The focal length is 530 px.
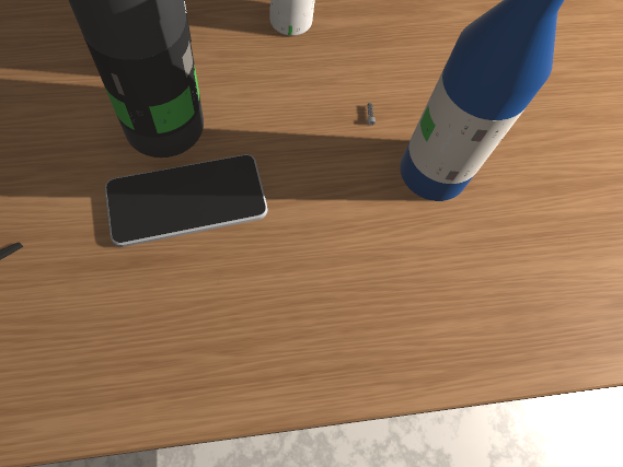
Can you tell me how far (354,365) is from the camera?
19.51 inches

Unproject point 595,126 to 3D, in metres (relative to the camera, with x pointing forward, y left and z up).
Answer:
(0.629, -0.334, 0.127)

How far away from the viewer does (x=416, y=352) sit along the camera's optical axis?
0.506 meters

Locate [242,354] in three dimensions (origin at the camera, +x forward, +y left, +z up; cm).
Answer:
(49.0, 6.4, -11.2)

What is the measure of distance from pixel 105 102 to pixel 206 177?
6.13 inches

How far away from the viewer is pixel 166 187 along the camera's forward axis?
1.771ft

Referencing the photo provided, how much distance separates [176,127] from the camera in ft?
1.713

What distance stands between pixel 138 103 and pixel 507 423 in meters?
1.193

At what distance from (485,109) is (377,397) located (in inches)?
10.57

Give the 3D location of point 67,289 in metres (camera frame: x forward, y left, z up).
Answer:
(0.498, 0.234, -0.053)

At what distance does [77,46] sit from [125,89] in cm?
21.4

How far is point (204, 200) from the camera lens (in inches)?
21.17

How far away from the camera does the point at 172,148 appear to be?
0.550 metres

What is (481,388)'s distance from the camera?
0.498 meters

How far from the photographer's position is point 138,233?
51.8cm

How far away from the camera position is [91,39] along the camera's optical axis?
1.345 feet
